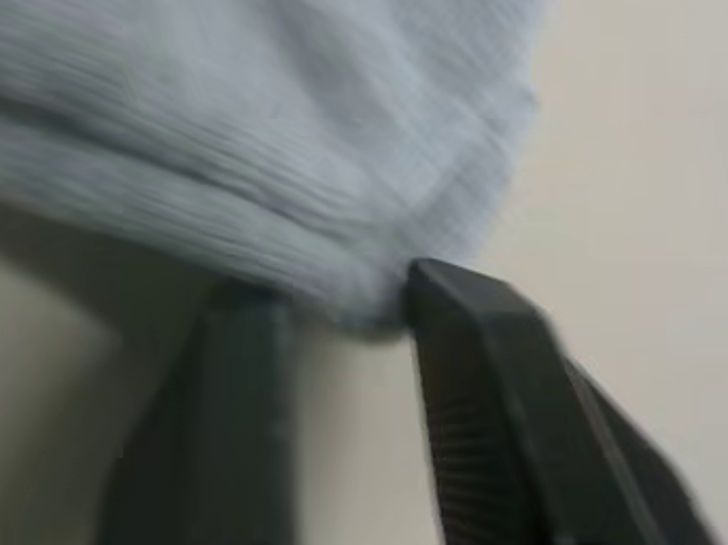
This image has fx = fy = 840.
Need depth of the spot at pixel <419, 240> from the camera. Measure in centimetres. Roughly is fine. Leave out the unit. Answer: 10
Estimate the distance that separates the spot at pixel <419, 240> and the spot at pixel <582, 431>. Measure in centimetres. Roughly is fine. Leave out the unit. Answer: 4
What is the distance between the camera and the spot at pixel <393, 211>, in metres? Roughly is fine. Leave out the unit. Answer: 0.10
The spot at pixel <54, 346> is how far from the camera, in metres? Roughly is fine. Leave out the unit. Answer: 0.08
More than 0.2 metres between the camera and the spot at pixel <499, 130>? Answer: No
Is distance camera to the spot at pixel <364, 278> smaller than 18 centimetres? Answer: Yes
